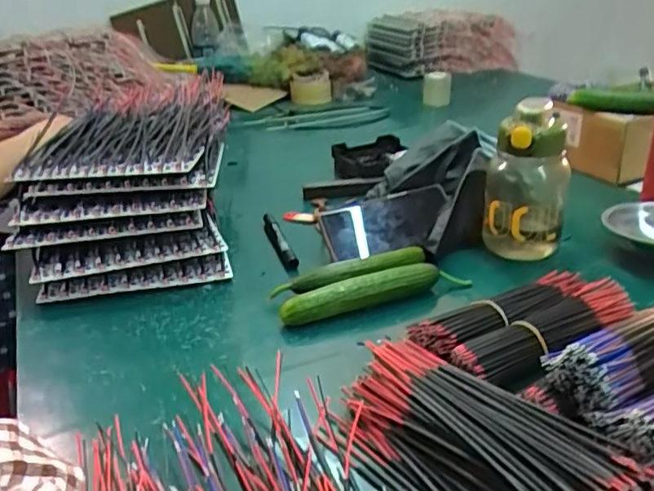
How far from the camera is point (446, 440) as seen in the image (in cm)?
38.6

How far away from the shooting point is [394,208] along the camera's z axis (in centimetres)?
69.9

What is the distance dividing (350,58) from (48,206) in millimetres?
973

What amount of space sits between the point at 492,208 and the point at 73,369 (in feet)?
1.513

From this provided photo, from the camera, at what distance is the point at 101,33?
1152 millimetres

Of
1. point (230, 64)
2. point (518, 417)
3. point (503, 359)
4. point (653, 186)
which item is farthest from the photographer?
point (230, 64)

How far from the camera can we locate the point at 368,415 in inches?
16.43

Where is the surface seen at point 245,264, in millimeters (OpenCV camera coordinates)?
(-94, 22, 680)

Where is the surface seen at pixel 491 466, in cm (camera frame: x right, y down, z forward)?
(10.4, 13.9, 36.9)

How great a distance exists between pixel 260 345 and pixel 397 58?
3.967ft

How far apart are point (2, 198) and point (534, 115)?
706 mm

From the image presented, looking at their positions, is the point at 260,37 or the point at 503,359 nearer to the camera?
the point at 503,359

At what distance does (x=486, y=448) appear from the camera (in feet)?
1.224

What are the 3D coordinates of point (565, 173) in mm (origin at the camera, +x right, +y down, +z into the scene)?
(259, -78, 633)

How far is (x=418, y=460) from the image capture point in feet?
1.282

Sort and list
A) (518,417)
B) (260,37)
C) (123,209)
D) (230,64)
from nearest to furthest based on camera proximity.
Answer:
(518,417)
(123,209)
(230,64)
(260,37)

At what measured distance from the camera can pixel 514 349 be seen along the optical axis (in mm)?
475

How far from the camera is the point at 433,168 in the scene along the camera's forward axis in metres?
0.725

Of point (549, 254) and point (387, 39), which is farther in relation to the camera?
point (387, 39)

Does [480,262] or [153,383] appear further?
[480,262]

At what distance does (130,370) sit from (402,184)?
0.385 meters

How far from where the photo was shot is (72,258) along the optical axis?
599 millimetres

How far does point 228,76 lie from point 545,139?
0.878 metres
